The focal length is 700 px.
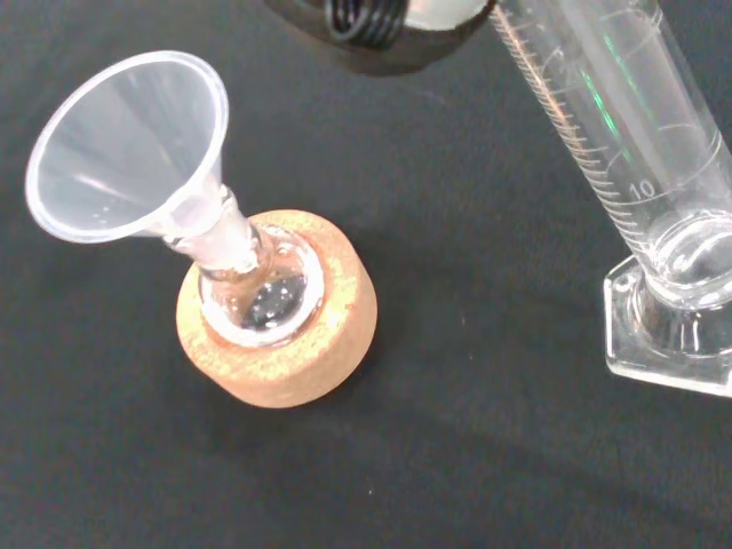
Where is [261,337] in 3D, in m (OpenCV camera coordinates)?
(-0.041, 0.024, 0.268)

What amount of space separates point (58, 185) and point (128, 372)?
0.435 feet

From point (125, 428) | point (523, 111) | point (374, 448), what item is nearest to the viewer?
point (374, 448)

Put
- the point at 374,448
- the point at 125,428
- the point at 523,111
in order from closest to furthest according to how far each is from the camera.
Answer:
1. the point at 374,448
2. the point at 125,428
3. the point at 523,111

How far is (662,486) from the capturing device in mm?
237

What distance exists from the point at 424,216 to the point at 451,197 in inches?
0.59

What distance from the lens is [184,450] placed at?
0.952 feet

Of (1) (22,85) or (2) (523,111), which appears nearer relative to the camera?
(2) (523,111)

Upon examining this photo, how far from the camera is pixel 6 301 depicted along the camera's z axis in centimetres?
35.6

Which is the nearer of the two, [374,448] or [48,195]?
[48,195]

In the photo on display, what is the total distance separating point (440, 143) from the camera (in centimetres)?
33.4

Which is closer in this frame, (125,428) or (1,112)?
(125,428)

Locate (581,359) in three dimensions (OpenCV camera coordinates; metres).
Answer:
(0.080, 0.032, 0.265)

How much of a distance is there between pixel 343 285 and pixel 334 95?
0.136m

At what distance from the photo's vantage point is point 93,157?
0.701 ft

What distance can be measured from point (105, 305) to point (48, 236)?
0.064m

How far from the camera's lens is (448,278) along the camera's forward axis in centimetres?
29.7

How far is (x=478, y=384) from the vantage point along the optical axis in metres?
0.271

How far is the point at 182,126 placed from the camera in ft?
0.694

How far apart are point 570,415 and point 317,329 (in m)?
0.099

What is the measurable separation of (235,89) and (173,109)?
7.37 inches

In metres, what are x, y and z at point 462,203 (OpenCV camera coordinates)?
(0.042, -0.033, 0.314)

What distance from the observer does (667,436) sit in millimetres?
245
